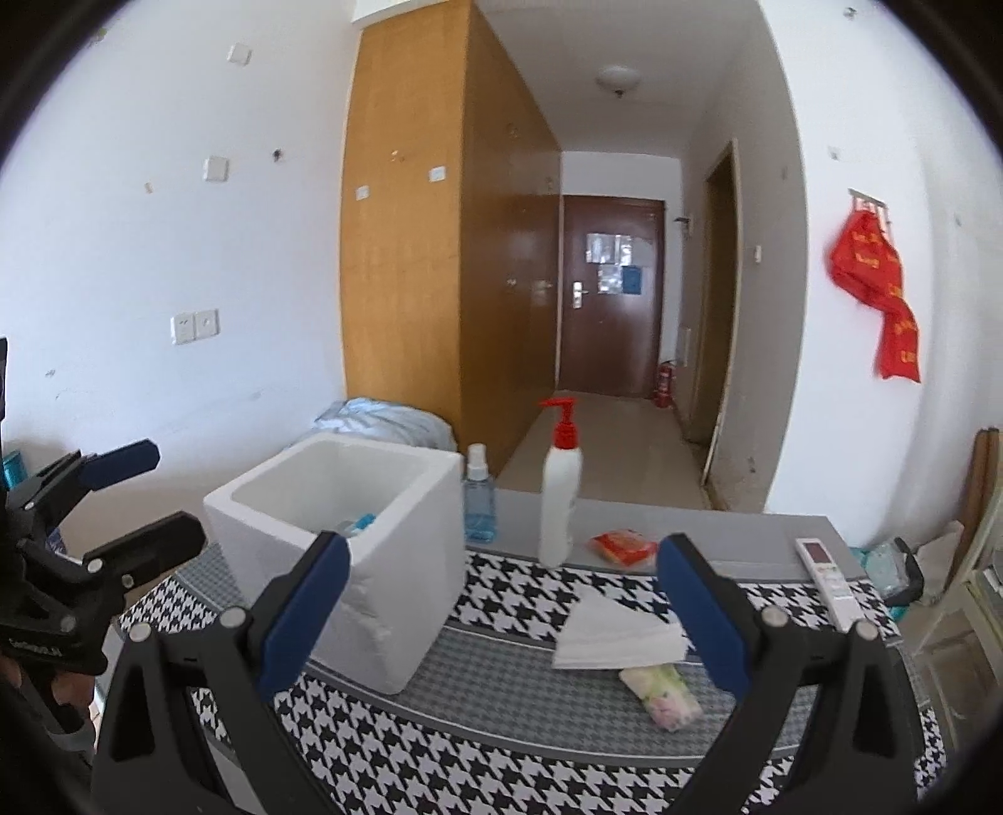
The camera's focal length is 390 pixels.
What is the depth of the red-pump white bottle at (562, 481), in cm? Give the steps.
True span: about 4.1 cm
Opposite edges: (542, 481), (580, 482)
Span in pixels = sqrt((580 - 542)^2 + (482 - 481)^2) = 38 px
Depth = focal length * true span / span in pixels = 390 * 4.1 / 38 = 42.1 cm
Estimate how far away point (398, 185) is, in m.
1.30
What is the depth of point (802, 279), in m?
0.95
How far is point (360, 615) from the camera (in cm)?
22.3
